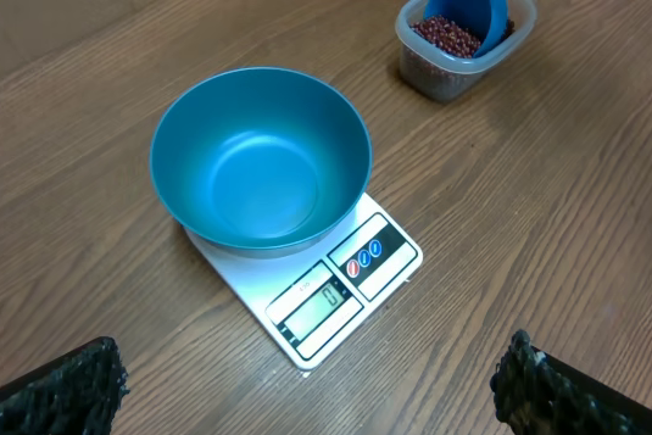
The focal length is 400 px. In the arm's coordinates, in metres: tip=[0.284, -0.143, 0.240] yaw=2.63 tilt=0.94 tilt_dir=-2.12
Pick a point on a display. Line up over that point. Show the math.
Display: pixel (318, 304)
Spot straight below the gripper: (299, 408)
Error right in the picture ~ 0.014 m
Error up in the picture ~ 0.079 m
Picture right, in the arm's axes = (cos(yaw), sin(yaw)) = (cos(2.63), sin(2.63)) = (-0.872, 0.490)
Picture up, in the arm's axes = (-sin(yaw), cos(yaw)) = (-0.490, -0.872)
Move = error right * picture right + error up * picture up = 0.014 * (-0.872, 0.490) + 0.079 * (-0.490, -0.872) = (-0.051, -0.062) m
Target = tip + move = (0.284, -0.143) + (-0.051, -0.062) = (0.233, -0.205) m
Distance to move = sqrt((-0.051)**2 + (-0.062)**2) = 0.080 m
Lined up to begin with (within 0.02 m)? 0.080 >= 0.02, so no
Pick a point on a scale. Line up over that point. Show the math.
Scale: pixel (408, 254)
Spot straight below the gripper: (299, 408)
Error right in the picture ~ 0.096 m
Error up in the picture ~ 0.129 m
Picture right, in the arm's axes = (cos(yaw), sin(yaw)) = (cos(2.63), sin(2.63)) = (-0.872, 0.490)
Picture up, in the arm's axes = (-sin(yaw), cos(yaw)) = (-0.490, -0.872)
Move = error right * picture right + error up * picture up = 0.096 * (-0.872, 0.490) + 0.129 * (-0.490, -0.872) = (-0.147, -0.065) m
Target = tip + move = (0.284, -0.143) + (-0.147, -0.065) = (0.137, -0.208) m
Distance to move = sqrt((-0.147)**2 + (-0.065)**2) = 0.161 m
Lined up to begin with (within 0.02 m)? 0.161 >= 0.02, so no
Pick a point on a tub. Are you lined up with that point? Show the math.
Tub: pixel (463, 55)
Spot straight below the gripper: (299, 408)
Error right in the picture ~ 0.172 m
Error up in the picture ~ 0.352 m
Picture right, in the arm's axes = (cos(yaw), sin(yaw)) = (cos(2.63), sin(2.63)) = (-0.872, 0.490)
Picture up, in the arm's axes = (-sin(yaw), cos(yaw)) = (-0.490, -0.872)
Move = error right * picture right + error up * picture up = 0.172 * (-0.872, 0.490) + 0.352 * (-0.490, -0.872) = (-0.322, -0.223) m
Target = tip + move = (0.284, -0.143) + (-0.322, -0.223) = (-0.038, -0.366) m
Distance to move = sqrt((-0.322)**2 + (-0.223)**2) = 0.392 m
Lined up (within 0.02 m)? 0.392 >= 0.02, so no
